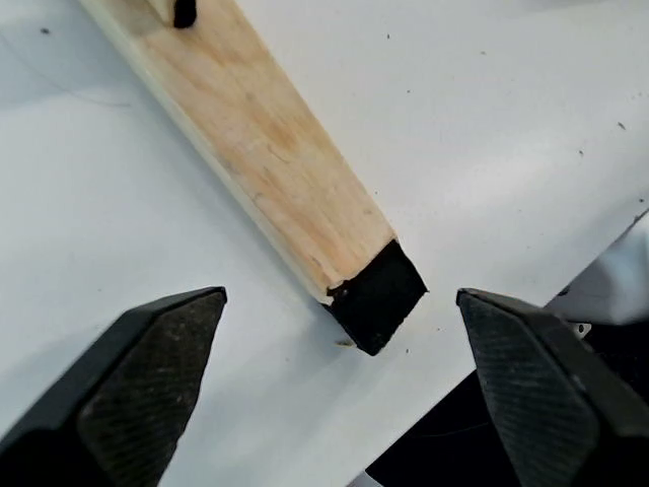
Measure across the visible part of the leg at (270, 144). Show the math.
True size ≈ 4.2 cm
Endpoints: (223, 181), (311, 112)
Apparent size = √((311 − 223)² + (181 − 112)²) = 112 px
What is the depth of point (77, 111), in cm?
9.7
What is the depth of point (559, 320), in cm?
6.6
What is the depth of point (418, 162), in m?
0.147
